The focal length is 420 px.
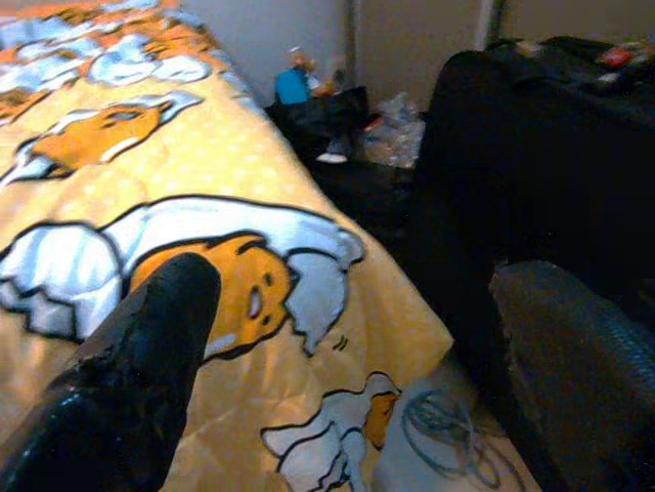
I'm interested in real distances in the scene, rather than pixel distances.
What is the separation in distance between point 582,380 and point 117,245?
0.319 m

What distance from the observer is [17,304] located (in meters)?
0.291

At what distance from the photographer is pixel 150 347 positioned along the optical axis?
2.65 inches

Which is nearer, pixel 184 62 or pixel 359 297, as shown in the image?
pixel 359 297

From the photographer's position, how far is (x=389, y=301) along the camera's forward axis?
443 mm

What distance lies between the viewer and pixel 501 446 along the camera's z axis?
2.434ft

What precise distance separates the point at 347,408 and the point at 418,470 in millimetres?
366

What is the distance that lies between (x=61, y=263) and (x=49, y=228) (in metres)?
0.039

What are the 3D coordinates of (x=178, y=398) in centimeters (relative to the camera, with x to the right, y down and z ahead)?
(-2.6, 2.7, 7.2)

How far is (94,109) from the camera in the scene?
500mm

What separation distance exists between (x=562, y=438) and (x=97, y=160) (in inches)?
16.71

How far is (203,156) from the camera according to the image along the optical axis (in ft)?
1.313

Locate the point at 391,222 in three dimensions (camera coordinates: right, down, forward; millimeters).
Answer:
(146, -42, 929)

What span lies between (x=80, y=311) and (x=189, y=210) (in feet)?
0.355

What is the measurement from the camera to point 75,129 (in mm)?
446

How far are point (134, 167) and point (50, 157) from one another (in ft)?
0.297

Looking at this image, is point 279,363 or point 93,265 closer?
point 93,265

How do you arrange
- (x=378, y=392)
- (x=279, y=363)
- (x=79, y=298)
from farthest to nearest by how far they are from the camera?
(x=378, y=392)
(x=279, y=363)
(x=79, y=298)

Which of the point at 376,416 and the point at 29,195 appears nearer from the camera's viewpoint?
the point at 29,195

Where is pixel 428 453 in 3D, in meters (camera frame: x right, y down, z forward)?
(0.184, 0.379, 0.742)

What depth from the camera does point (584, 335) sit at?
0.069 m

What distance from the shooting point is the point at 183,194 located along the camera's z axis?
355mm

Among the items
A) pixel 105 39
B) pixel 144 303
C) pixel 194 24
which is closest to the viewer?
pixel 144 303
